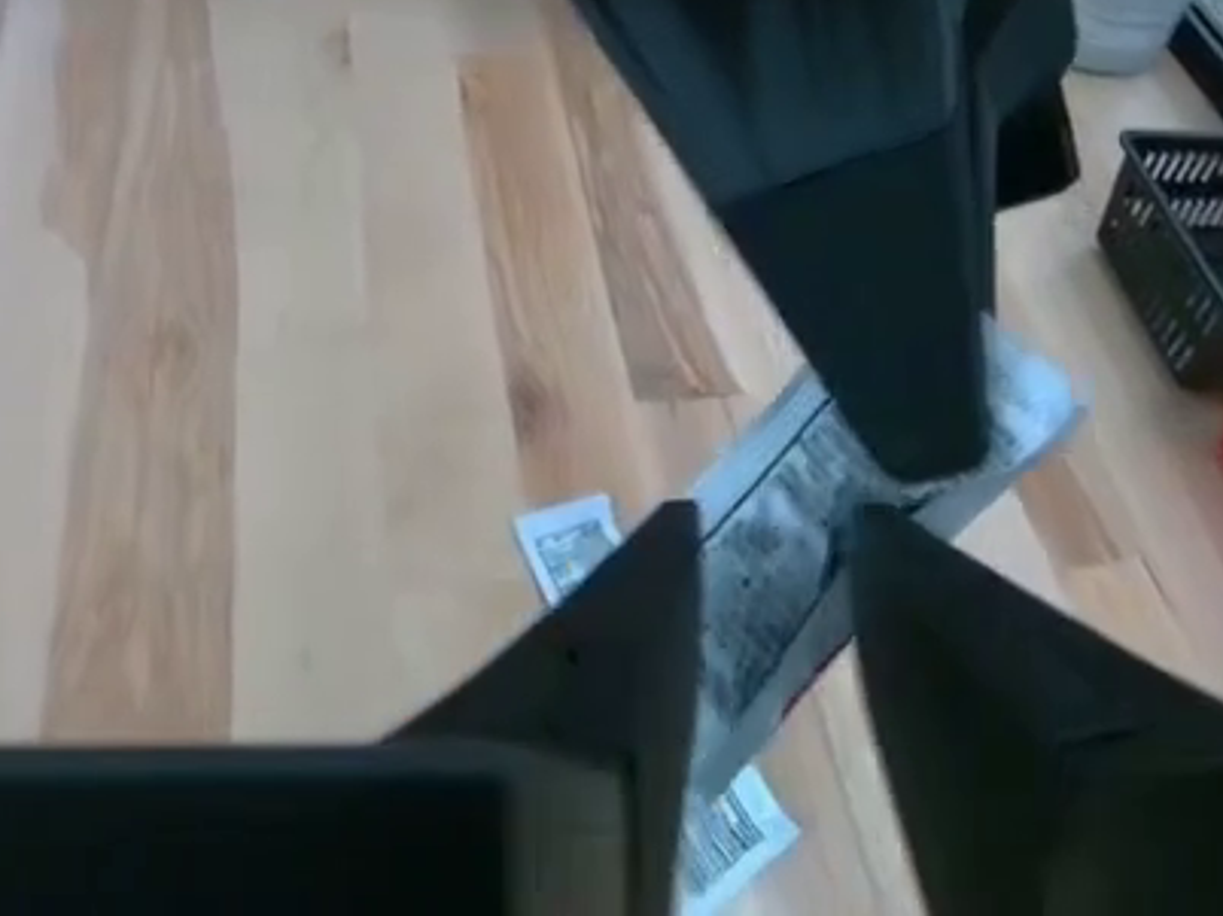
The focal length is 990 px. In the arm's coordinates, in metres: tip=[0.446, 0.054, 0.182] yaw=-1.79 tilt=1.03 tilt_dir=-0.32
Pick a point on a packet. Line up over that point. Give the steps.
Packet: pixel (774, 540)
Going straight down, the gripper lands at: (778, 538)
Offset right in the image ≈ 0.000 m
Offset up in the image ≈ 0.000 m
Image right, in the arm's axes = (cos(yaw), sin(yaw)) = (cos(-1.79), sin(-1.79)) = (-0.217, -0.976)
Image up, in the arm's axes = (-sin(yaw), cos(yaw)) = (0.976, -0.217)
Move = offset right * image right + offset up * image up = 0.000 * (-0.217, -0.976) + 0.000 * (0.976, -0.217) = (0.000, 0.000) m
New position = tip + move = (0.446, 0.054) + (0.000, 0.000) = (0.446, 0.054) m
Length of the move = sqrt(0.000^2 + 0.000^2) = 0.000 m
Lined up to begin with (within 0.02 m)? 0.000 < 0.02, so yes
